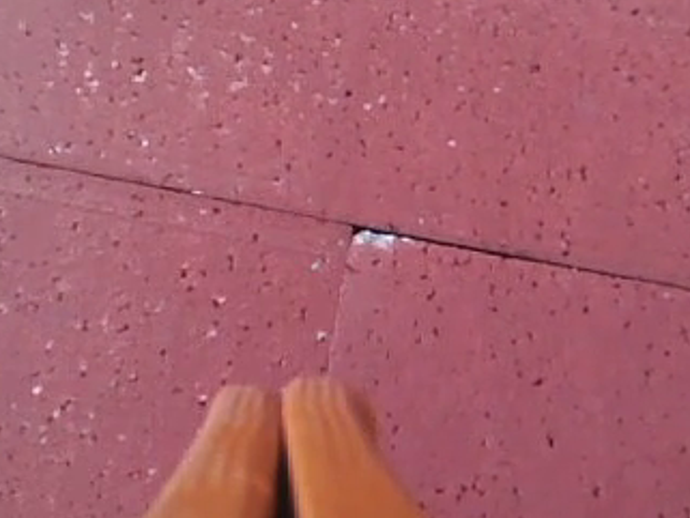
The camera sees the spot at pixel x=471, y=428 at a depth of 0.264 metres.
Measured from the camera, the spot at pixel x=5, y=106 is 0.284 metres away.
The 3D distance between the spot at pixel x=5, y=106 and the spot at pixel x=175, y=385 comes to 0.090 metres.
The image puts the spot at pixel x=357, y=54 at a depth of 0.273 metres.
